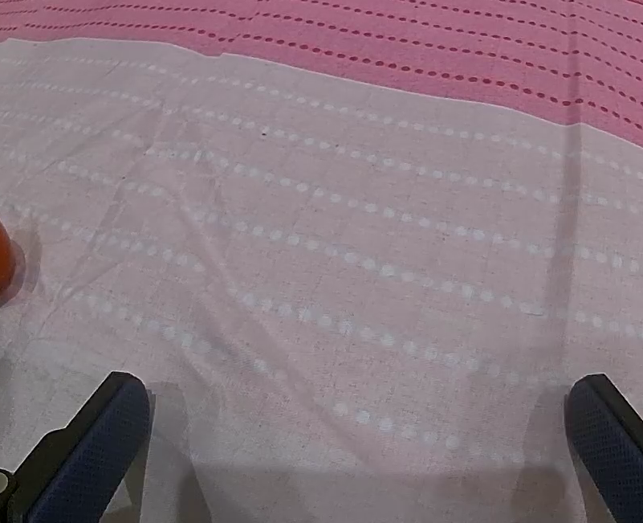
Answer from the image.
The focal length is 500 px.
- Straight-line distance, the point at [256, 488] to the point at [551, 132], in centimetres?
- I get 15.0 centimetres.
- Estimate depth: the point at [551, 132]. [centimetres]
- The camera is 16.0 centimetres from the point at [551, 132].
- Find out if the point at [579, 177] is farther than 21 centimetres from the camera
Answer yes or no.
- no
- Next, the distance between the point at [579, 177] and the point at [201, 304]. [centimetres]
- I'd say 12.6 centimetres.
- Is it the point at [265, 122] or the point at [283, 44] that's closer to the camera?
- The closer one is the point at [265, 122].
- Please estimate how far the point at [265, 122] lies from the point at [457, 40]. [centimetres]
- 9.5 centimetres
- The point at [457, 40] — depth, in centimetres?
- It's 19.4 centimetres away.
